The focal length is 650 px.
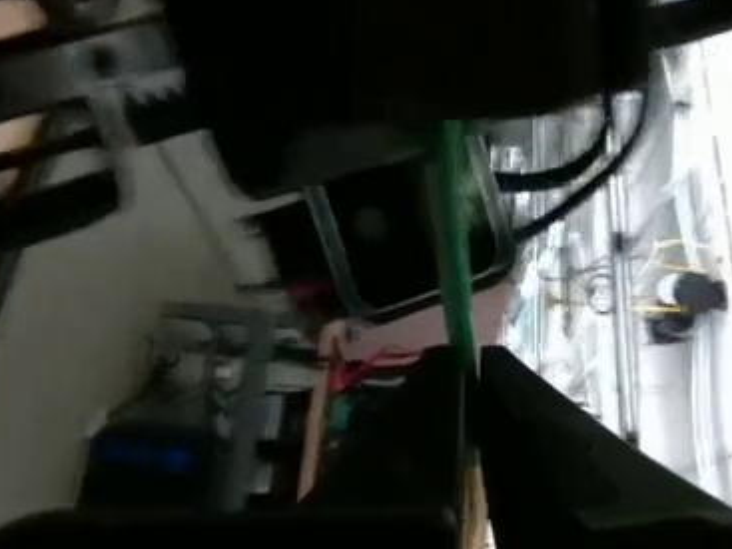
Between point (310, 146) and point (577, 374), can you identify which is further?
point (577, 374)

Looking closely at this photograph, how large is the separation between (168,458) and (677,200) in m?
3.933

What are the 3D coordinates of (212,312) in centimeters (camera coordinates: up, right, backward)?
(-18.0, -72.9, -311.3)

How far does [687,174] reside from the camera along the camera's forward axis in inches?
179.11

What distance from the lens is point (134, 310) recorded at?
282.7cm

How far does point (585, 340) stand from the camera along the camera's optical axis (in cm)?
449.9

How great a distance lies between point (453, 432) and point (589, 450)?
0.015 metres

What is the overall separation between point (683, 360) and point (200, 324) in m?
3.165

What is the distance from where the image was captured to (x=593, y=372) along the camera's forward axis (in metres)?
4.403

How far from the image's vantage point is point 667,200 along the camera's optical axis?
15.319 feet

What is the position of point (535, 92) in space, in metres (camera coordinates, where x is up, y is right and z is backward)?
(0.021, 0.020, -0.074)

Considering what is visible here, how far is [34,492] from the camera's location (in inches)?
87.44

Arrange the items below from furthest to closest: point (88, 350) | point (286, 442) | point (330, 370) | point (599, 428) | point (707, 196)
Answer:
point (707, 196)
point (286, 442)
point (330, 370)
point (88, 350)
point (599, 428)

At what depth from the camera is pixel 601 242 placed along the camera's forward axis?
184.99 inches

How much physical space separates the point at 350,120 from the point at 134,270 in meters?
2.852

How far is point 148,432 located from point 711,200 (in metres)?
3.735

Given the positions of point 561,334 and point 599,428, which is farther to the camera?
point 561,334

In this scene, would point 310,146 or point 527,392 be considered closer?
point 527,392

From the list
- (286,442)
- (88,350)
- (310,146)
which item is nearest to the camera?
(310,146)

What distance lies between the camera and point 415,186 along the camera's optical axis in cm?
16.7

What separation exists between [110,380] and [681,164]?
13.561 feet

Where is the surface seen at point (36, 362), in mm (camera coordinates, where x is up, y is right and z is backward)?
(-290, -1087, -2174)

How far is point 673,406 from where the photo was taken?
13.691 ft
